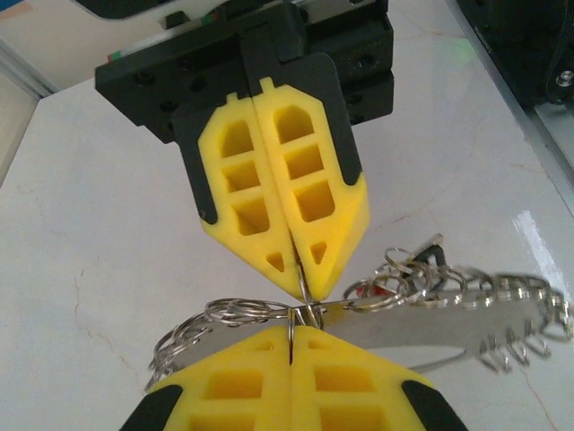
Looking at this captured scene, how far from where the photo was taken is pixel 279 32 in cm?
10.4

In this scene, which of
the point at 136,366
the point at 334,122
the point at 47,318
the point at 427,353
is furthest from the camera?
the point at 47,318

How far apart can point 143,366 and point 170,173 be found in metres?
0.223

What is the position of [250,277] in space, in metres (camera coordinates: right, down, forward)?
(-0.034, 0.058, 0.328)

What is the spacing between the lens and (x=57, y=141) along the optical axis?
0.574 meters

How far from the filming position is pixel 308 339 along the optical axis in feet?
0.271

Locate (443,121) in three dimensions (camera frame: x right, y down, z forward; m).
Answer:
(0.150, -0.090, 0.338)

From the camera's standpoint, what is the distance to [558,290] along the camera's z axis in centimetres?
23.9

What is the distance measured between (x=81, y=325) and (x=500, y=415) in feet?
1.252

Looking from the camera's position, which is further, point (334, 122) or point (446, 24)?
point (446, 24)

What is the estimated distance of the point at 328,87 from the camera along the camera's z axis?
0.101 meters

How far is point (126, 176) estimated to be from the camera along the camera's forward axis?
465mm

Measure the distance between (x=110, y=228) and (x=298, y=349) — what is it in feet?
1.350

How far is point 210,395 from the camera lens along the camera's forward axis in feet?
0.205

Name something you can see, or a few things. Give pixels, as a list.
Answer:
- flat grey metal strip (448, 327)

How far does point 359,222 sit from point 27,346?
435mm

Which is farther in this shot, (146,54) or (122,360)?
(122,360)

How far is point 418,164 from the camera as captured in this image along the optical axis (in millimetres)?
325
